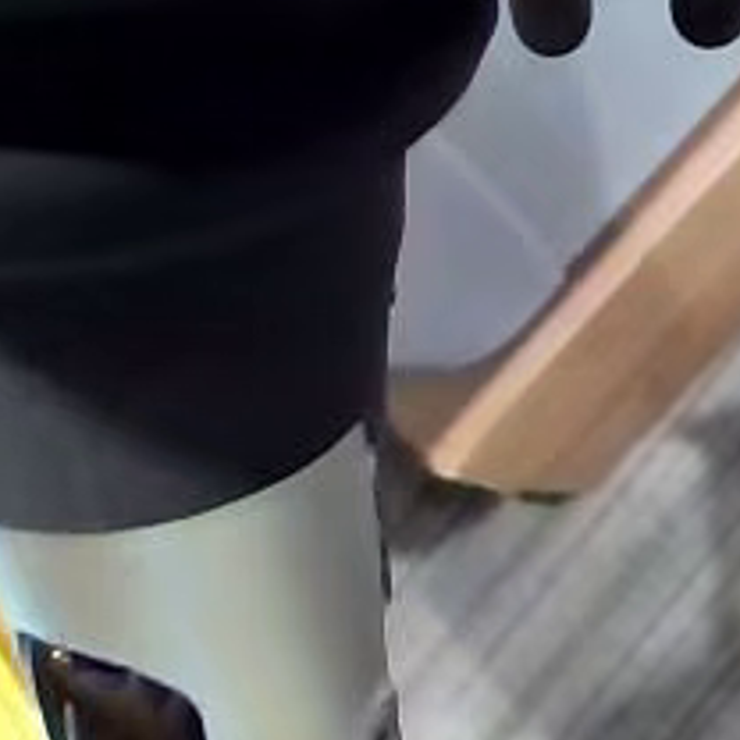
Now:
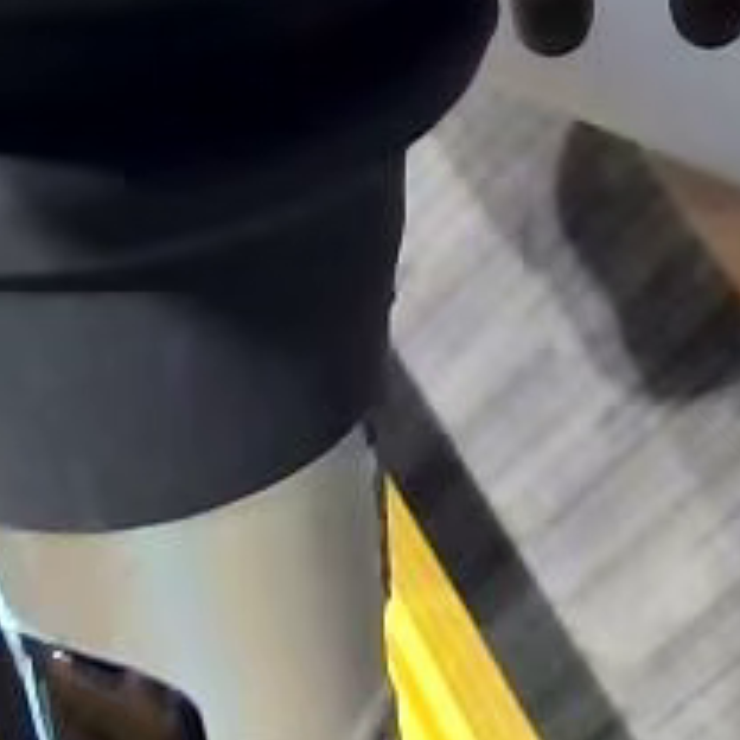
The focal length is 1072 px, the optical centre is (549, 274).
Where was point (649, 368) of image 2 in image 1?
[392, 518]
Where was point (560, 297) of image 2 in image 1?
hidden
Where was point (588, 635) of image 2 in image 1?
out of view
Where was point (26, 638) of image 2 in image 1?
on the gripper
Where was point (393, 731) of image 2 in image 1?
on the gripper
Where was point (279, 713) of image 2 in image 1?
on the gripper
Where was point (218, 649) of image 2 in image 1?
on the gripper
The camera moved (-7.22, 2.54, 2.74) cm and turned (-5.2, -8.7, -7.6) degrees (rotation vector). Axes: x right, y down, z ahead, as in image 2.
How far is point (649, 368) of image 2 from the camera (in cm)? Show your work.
In image 1: (392, 518)
Lens distortion: small
Without the rotation = (392, 518) rotated by (5.2, 8.7, 7.6) degrees = (533, 404)
Disparity in x = 533 - 649 = -116 px
Pixels from centre = 533 - 549 = -16 px
Depth = (focal length * move right - pixels from centre * move ahead) / disparity = (1072 * (-7.22) - (-16) * 2.74) / (-116) = (-7739.84 - (-43.84)) / (-116) = -7696 / (-116) = 66.3 cm
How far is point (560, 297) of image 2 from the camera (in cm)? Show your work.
In image 1: hidden, so can't triangulate
Estimated depth: about 70.9 cm
